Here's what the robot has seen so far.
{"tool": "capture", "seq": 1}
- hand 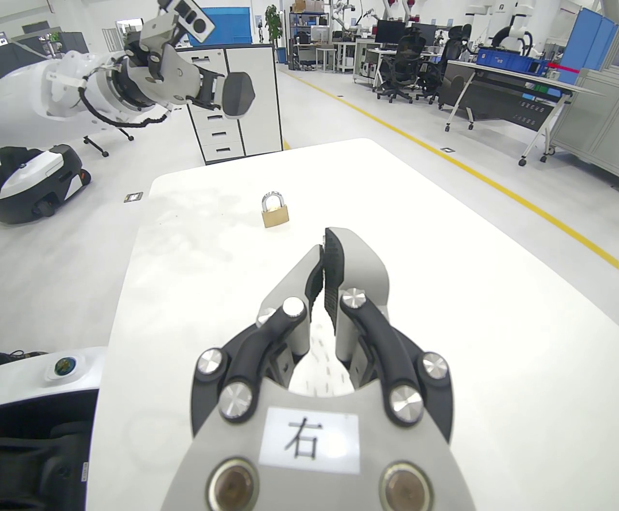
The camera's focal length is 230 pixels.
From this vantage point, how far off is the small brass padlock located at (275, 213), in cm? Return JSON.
{"result_cm": 39.8}
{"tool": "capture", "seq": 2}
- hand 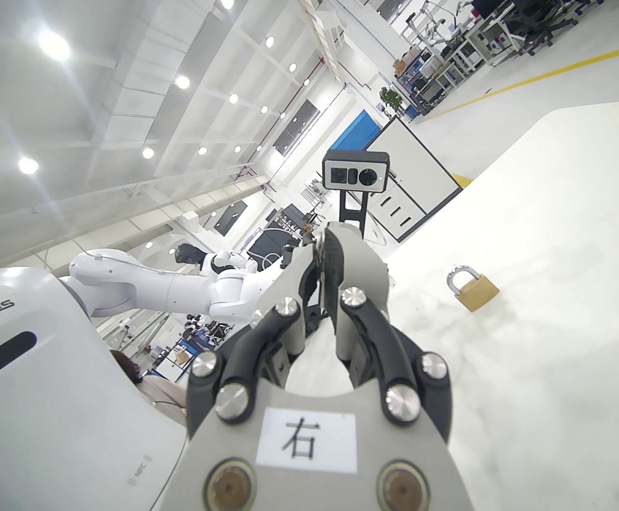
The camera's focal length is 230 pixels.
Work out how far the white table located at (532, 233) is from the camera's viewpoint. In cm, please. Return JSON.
{"result_cm": 29.7}
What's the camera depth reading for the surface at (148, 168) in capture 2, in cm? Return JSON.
{"result_cm": 410.3}
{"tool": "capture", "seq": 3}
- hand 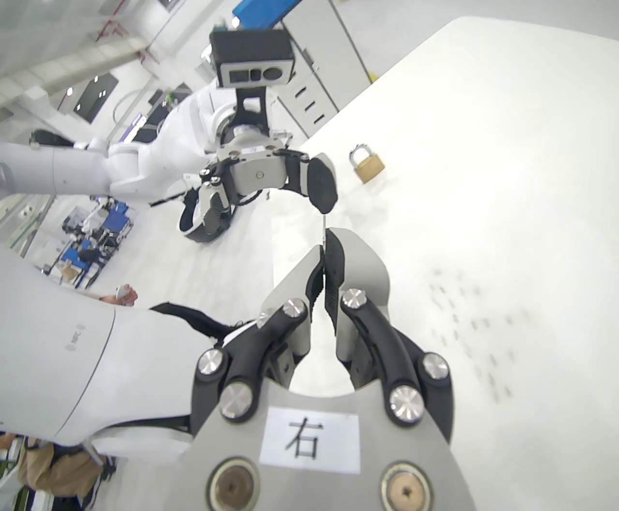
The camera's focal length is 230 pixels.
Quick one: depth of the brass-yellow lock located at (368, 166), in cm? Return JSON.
{"result_cm": 37.4}
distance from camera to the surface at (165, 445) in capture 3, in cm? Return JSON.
{"result_cm": 36.9}
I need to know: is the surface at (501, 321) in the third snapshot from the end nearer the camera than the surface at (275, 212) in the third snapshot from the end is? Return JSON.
{"result": true}
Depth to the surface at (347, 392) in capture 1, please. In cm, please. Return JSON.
{"result_cm": 21.9}
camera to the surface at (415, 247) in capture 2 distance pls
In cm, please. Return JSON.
{"result_cm": 53.7}
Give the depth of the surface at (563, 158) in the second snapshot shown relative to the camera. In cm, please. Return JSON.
{"result_cm": 33.0}
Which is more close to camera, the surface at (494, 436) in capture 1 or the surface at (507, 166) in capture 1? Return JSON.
{"result": "surface at (494, 436) in capture 1"}
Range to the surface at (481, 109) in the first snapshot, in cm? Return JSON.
{"result_cm": 260.2}
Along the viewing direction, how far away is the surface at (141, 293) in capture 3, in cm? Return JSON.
{"result_cm": 293.6}
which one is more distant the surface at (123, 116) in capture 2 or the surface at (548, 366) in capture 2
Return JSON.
{"result": "surface at (123, 116) in capture 2"}
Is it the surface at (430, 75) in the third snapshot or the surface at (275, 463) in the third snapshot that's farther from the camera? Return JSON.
{"result": "surface at (430, 75) in the third snapshot"}
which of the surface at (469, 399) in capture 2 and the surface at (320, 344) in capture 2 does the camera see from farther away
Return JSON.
{"result": "surface at (320, 344) in capture 2"}
